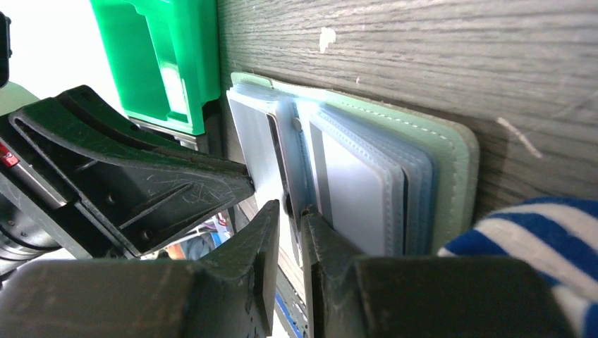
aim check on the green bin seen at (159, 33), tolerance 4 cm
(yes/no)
No.
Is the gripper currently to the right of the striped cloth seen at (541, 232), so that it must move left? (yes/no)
No.
